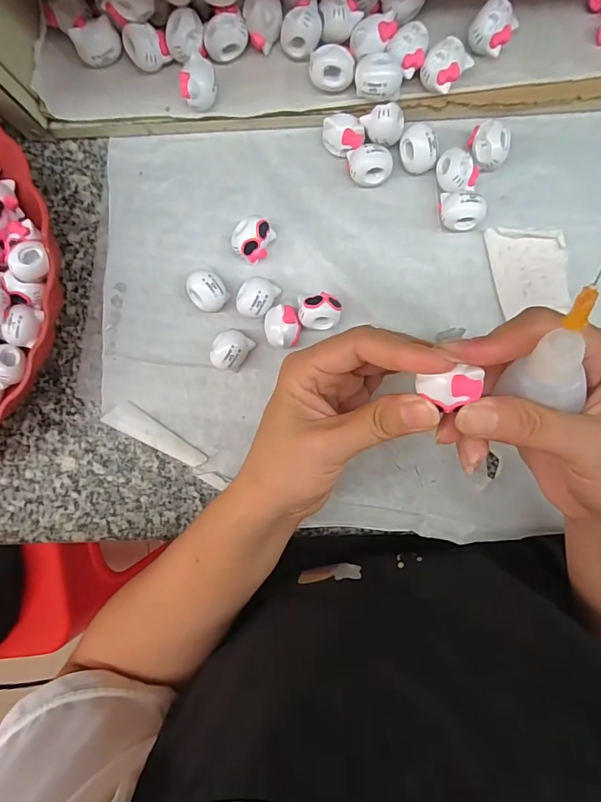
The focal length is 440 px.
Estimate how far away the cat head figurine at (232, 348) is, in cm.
27.0
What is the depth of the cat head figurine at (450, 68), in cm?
24.4
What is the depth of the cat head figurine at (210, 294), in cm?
27.1
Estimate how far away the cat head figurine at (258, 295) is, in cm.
26.9
